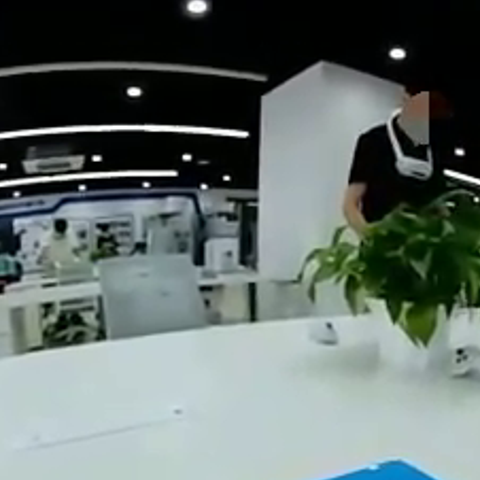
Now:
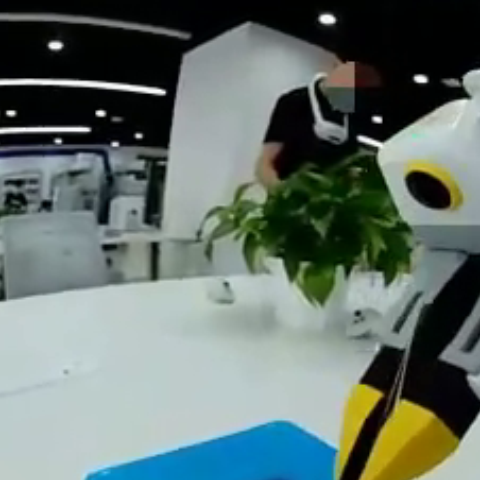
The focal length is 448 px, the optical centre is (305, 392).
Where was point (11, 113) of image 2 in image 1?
[97, 158]
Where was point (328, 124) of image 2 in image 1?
[410, 159]
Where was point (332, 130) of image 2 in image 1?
[415, 166]
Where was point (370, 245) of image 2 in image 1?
[468, 283]
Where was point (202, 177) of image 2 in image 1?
[290, 216]
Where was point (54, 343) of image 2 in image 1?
[162, 383]
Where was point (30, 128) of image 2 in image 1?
[118, 172]
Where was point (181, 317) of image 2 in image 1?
[286, 358]
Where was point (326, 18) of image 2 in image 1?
[396, 52]
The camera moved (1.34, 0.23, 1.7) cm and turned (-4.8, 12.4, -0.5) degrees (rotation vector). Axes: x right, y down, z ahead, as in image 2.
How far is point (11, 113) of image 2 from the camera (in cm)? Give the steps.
In image 1: (97, 158)
Lens distortion: too large to triangulate
Depth by eye ≈ 352.2 cm
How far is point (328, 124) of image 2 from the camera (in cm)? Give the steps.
In image 1: (410, 159)
Lens distortion: too large to triangulate
Depth by eye ≈ 147.8 cm
